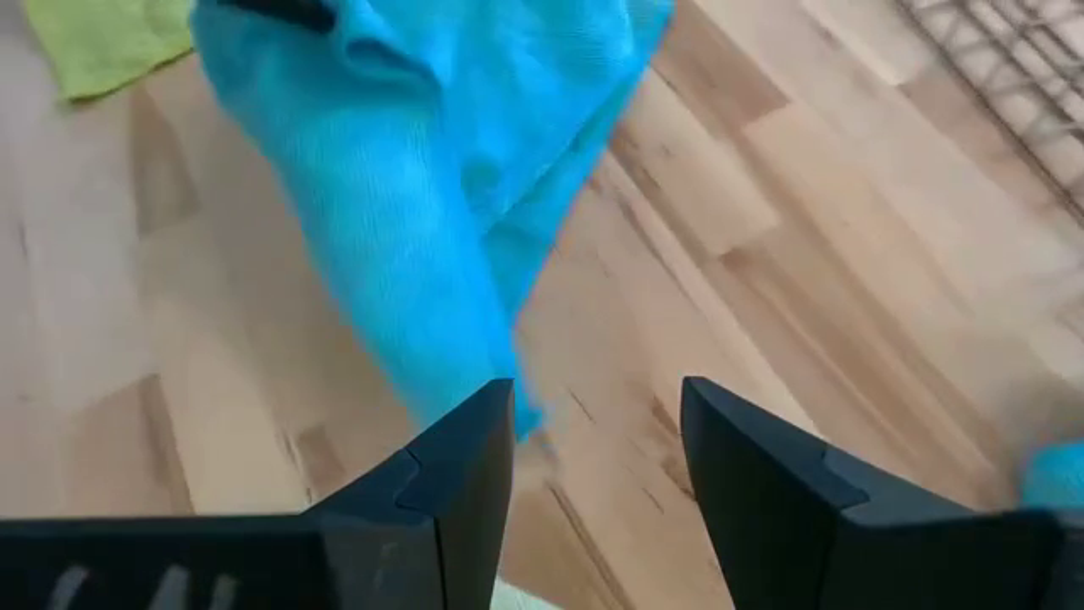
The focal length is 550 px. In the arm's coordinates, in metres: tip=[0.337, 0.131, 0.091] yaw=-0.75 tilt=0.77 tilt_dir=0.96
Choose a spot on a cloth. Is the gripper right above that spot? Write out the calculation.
Cloth: pixel (110, 39)
Where the gripper would land: (619, 464)
Offset right in the image ~ -0.271 m
Offset up in the image ~ 0.229 m
Image right, in the arm's axes = (cos(yaw), sin(yaw)) = (cos(-0.75), sin(-0.75)) = (0.732, -0.682)
Image up, in the arm's axes = (-sin(yaw), cos(yaw)) = (0.682, 0.732)
Move = offset right * image right + offset up * image up = -0.271 * (0.732, -0.682) + 0.229 * (0.682, 0.732) = (-0.042, 0.352) m
Goal = tip + move = (0.337, 0.131) + (-0.042, 0.352) = (0.295, 0.483) m
Length of the move = sqrt((-0.042)**2 + 0.352**2) = 0.354 m
Lined up (within 0.02 m)? 0.354 >= 0.02, so no
